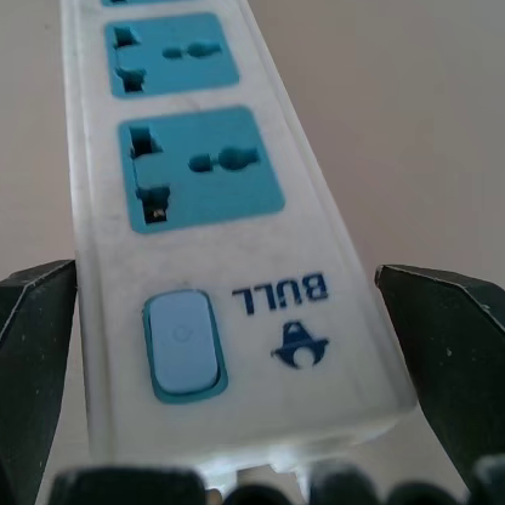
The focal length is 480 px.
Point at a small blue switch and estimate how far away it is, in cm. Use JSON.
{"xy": [182, 344], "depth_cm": 8.4}
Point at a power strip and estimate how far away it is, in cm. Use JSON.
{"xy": [198, 182], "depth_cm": 10.4}
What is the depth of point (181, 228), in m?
0.098
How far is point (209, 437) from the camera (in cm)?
7.7
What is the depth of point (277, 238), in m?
0.096
